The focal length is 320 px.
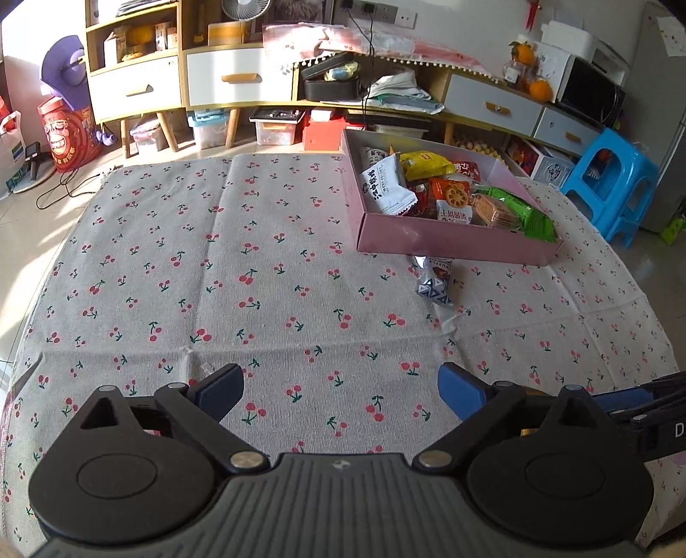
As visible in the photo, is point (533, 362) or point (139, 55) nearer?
point (533, 362)

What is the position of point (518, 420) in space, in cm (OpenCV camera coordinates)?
(5.3, 3.8, 7.9)

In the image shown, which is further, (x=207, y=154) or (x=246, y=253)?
(x=207, y=154)

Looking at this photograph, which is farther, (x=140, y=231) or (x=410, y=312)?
(x=140, y=231)

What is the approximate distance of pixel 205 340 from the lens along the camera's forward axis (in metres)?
0.22

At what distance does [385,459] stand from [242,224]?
0.29m

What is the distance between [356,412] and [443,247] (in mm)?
182

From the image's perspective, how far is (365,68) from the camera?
938mm

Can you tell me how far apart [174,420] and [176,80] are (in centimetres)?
113.9

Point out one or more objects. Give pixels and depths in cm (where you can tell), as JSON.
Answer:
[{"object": "blue stool", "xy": [609, 180]}, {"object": "pink box", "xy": [449, 240], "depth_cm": 29.4}, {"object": "small blue-and-white packet", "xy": [434, 280], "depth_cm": 26.7}, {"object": "cherry-print cloth", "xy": [214, 257], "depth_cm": 27.3}, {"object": "red drum", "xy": [64, 133]}]

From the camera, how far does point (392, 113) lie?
39.74 inches

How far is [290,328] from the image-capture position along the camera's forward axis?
23.7 centimetres

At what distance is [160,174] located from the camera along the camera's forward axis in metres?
0.35

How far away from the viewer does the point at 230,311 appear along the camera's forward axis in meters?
0.24

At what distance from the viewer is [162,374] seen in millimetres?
197

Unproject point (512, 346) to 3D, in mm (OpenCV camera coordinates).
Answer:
(154, 48, 253)

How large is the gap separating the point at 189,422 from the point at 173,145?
1251mm

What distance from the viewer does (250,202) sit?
1.077 feet
